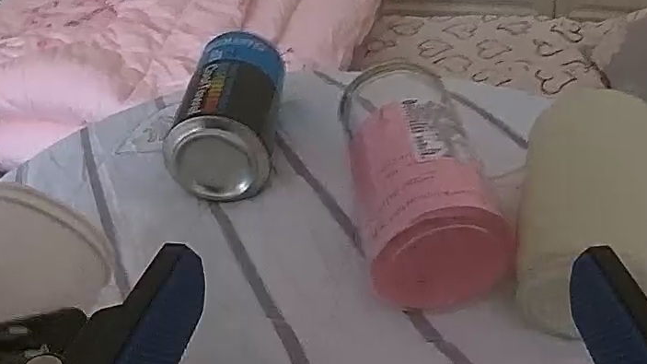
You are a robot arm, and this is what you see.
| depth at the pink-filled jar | 22.7cm |
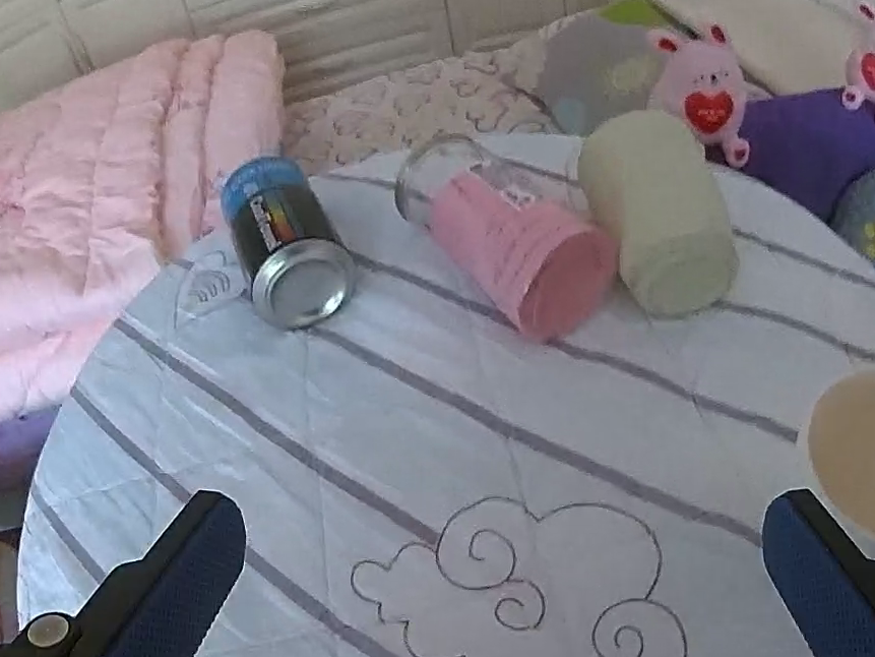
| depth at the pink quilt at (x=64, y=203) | 82.4cm |
